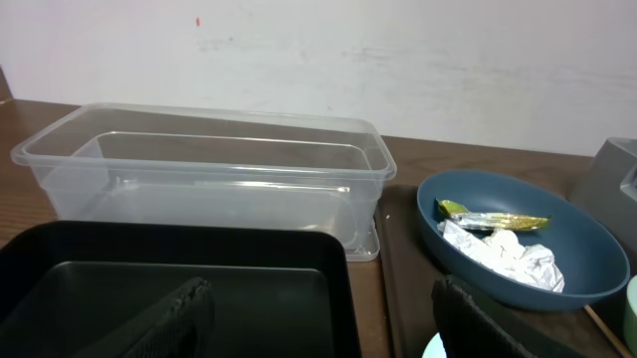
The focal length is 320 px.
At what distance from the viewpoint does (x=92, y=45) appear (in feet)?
1.757

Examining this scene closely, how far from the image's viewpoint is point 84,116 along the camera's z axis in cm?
34.4

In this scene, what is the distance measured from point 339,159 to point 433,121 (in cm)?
27.6

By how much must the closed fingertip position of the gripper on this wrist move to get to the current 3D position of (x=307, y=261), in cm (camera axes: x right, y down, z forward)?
(-1.2, 4.4, 21.6)

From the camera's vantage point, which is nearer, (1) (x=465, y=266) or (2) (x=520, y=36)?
(1) (x=465, y=266)

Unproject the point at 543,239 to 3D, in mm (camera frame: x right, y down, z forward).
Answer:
(252, 67, 362)

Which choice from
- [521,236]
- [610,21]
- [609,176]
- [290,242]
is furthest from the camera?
[610,21]

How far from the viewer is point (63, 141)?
12.24 inches

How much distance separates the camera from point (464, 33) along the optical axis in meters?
0.520

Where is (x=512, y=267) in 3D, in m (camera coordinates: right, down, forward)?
(0.184, 0.084, 0.309)

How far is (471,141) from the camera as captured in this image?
0.620 m

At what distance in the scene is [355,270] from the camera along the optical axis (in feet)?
1.059

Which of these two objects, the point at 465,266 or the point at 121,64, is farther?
the point at 121,64

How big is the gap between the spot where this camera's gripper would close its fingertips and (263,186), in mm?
203

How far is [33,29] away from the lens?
0.526m

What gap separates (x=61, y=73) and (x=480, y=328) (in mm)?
729

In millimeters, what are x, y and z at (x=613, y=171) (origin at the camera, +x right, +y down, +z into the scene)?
(385, -11, 421)

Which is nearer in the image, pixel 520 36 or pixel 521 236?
pixel 521 236

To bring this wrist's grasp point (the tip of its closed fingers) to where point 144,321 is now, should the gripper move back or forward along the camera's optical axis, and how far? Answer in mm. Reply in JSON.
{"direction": "back", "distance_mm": 27}

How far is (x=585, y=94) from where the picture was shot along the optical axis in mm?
570

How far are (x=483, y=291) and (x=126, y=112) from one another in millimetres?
421

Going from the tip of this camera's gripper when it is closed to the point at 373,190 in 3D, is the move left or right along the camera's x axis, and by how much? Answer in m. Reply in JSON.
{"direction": "right", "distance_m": 0.049}

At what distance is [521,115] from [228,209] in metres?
0.558

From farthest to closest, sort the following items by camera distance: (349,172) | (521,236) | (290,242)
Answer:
(521,236) > (290,242) > (349,172)

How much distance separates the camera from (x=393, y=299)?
0.292 metres

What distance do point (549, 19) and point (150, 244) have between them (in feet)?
2.113

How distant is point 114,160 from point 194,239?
9.3 centimetres
